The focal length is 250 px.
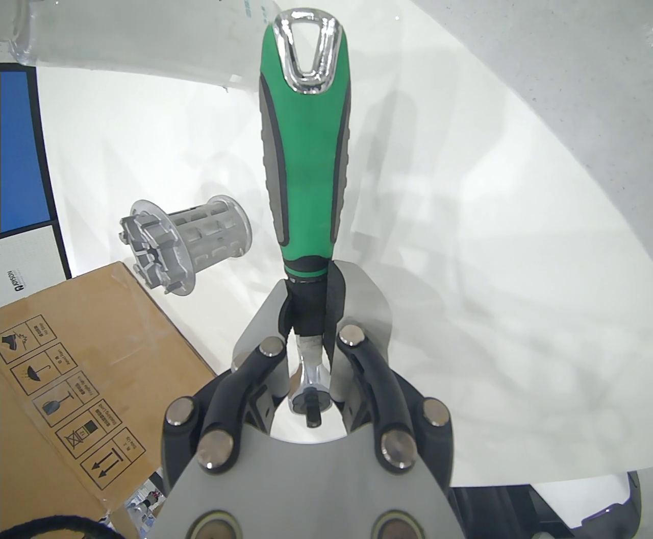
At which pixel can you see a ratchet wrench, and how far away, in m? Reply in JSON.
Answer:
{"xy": [306, 153], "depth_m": 0.077}

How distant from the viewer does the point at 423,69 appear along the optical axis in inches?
3.43

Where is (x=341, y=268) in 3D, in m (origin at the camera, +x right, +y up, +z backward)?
(0.011, 0.002, -0.108)

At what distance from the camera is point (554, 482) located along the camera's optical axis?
0.418 ft

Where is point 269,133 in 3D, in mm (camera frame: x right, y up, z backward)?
(-15, 45, -77)

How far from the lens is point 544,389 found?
0.113 m

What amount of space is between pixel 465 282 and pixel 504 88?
0.078 m

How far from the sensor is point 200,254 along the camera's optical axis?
13.8 cm

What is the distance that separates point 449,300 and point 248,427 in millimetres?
105

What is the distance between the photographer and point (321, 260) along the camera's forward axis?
0.345 ft

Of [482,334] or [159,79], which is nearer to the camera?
[482,334]

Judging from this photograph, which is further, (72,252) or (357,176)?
(72,252)

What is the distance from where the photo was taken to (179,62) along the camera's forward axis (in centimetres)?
8.2

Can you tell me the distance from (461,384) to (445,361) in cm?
1.7

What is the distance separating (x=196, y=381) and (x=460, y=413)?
28.5 cm

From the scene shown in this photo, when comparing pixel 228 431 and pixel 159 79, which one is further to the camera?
pixel 159 79

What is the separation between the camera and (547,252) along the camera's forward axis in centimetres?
9.1

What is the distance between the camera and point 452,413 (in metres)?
0.148
